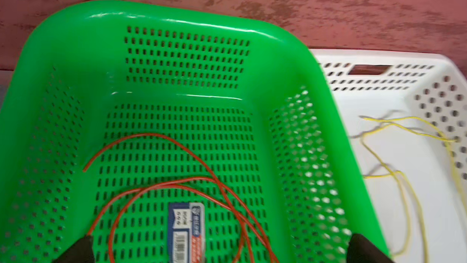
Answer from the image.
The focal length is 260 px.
the green basket at (174,14) in-plane gripper correction (metres): left by 0.045, up by 0.048
gripper advance to level with the small printed label at (186,236) (metres): 0.098
jaw tips to the green basket at (174,14) forward along the gripper's pointing direction (metres): 0.199
